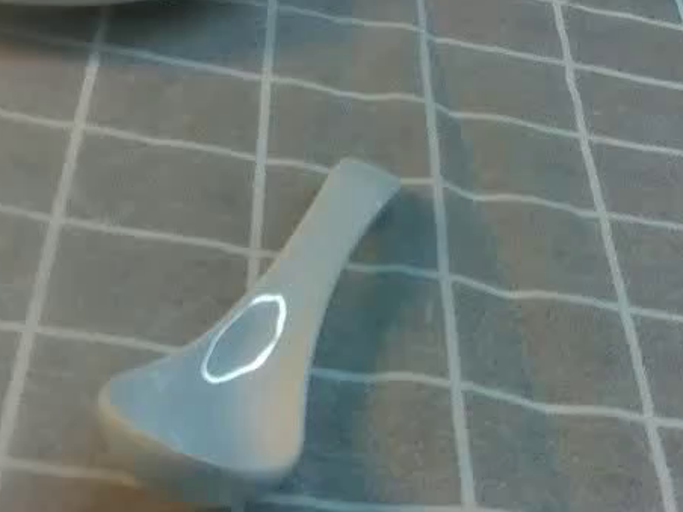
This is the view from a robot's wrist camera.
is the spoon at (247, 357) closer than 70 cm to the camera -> Yep.
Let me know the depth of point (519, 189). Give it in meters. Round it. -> The camera sees point (519, 189) at a depth of 0.39 m.
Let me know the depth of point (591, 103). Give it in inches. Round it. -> Along the camera's viewing axis, point (591, 103) is 17 in out.
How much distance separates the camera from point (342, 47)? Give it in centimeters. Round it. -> Relative to the camera, point (342, 47) sits at a depth of 42 cm.
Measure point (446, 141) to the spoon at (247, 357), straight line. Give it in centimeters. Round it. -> A straight line from point (446, 141) to the spoon at (247, 357) would be 12 cm long.
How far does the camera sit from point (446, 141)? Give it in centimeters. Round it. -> In camera coordinates, point (446, 141) has a depth of 39 cm.
